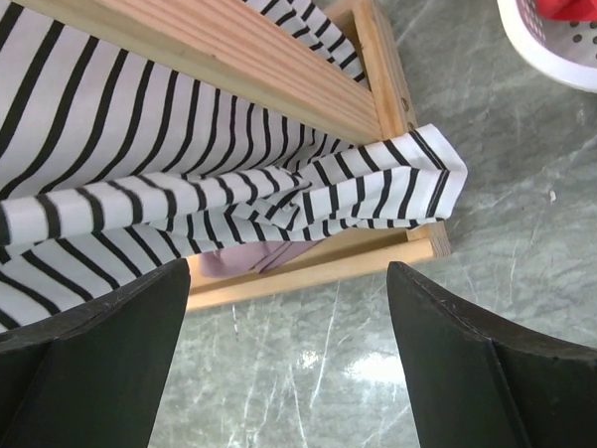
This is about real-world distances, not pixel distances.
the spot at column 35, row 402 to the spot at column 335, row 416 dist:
367 mm
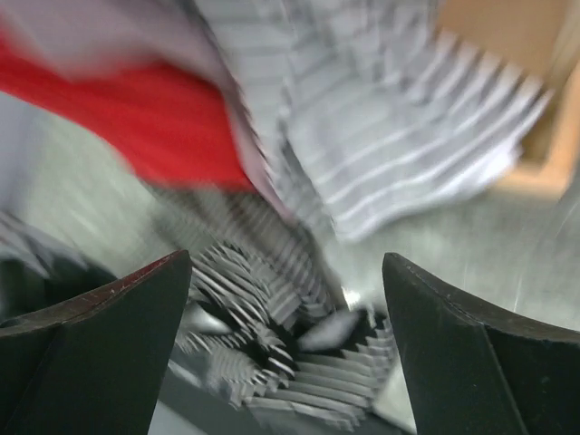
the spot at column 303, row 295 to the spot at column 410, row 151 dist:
163 mm
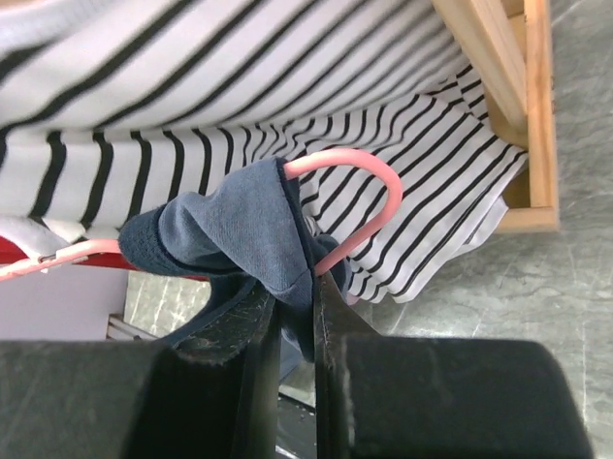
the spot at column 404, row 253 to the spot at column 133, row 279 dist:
642 mm
